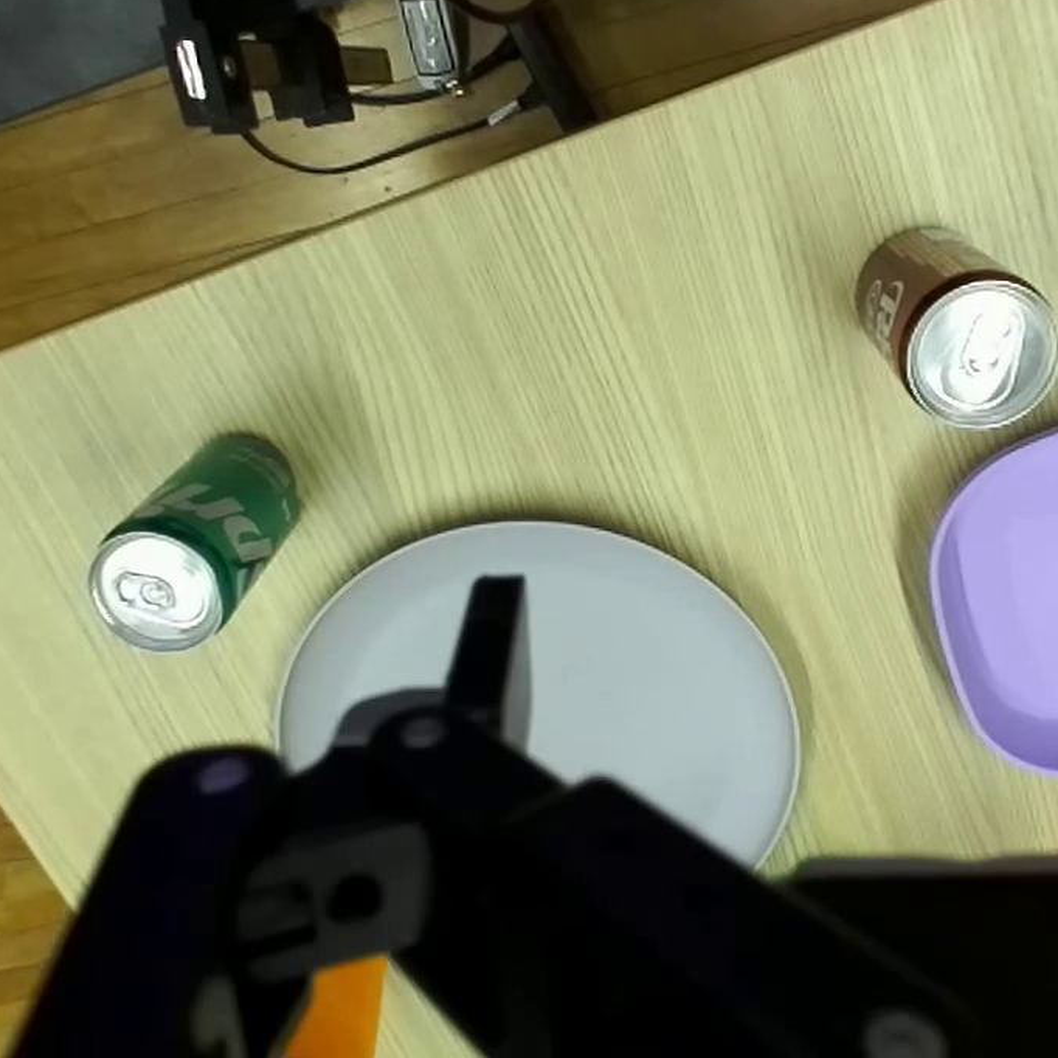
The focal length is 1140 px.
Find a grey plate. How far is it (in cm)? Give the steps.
Position in the image: (627, 656)
Opposite edges: (313, 619), (798, 724)
Apparent span = √((798 − 313)² + (724 − 619)²) = 496 px
Real span ≈ 24.9 cm
Distance from the camera = focal length × real span ÷ apparent span = 1140 × 24.9 ÷ 496 = 57.2 cm
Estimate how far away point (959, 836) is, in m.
0.60
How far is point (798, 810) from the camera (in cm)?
60.3
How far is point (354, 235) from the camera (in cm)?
50.0
